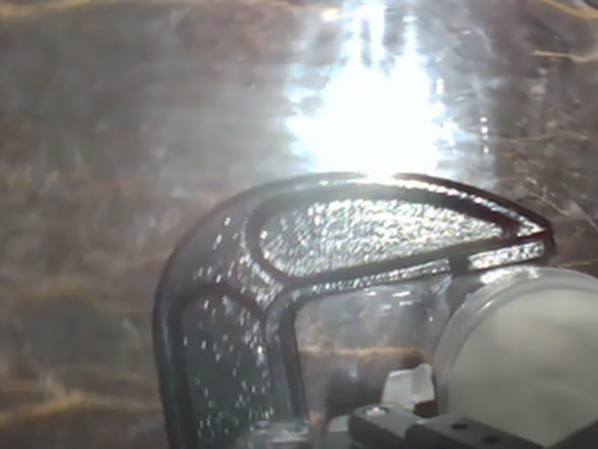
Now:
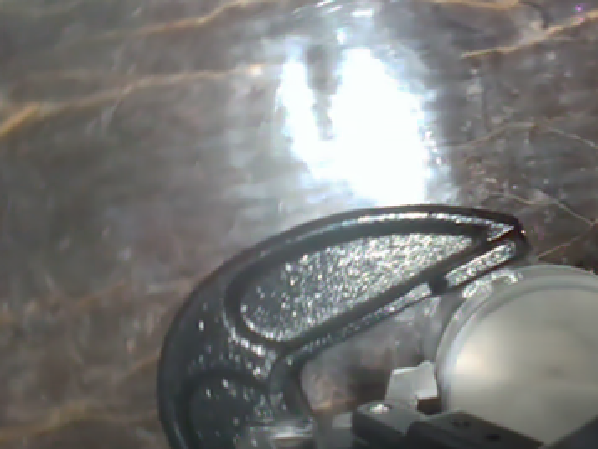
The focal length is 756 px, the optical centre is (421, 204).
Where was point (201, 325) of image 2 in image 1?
[219, 239]
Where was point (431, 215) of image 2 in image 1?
[469, 196]
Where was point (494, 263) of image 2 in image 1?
[519, 258]
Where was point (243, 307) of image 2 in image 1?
[263, 233]
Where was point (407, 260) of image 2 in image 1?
[434, 233]
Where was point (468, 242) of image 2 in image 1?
[497, 231]
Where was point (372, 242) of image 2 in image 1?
[404, 206]
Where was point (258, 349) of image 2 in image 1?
[267, 277]
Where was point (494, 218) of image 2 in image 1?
[529, 216]
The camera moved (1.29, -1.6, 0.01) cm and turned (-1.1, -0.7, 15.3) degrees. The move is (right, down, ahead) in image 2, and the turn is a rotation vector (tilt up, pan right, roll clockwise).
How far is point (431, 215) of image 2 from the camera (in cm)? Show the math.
Same point in image 1: (469, 196)
Lens distortion: small
Corrected for the turn = (469, 196) rotated by (1.1, 0.7, -15.3) degrees = (472, 168)
Parallax in y = 168 - 215 = -47 px
Pixels from centre = 168 - 204 = -36 px
Depth = (focal length × move down - pixels from centre × move ahead) / parallax = (756 × (-1.6) - (-36) × 0.01) / (-47) = (-1209.6 - (-0.36)) / (-47) = -1209.24 / (-47) = 25.7 cm
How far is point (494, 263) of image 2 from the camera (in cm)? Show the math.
Same point in image 1: (519, 258)
Lens distortion: small
Corrected for the turn = (519, 258) rotated by (1.1, 0.7, -15.3) degrees = (537, 215)
Parallax in y = 215 - 263 = -48 px
Pixels from centre = 215 - 204 = 11 px
Depth = (focal length × move down - pixels from centre × move ahead) / parallax = (756 × (-1.6) - 11 × 0.01) / (-48) = (-1209.6 - 0.11) / (-48) = -1209.71 / (-48) = 25.2 cm
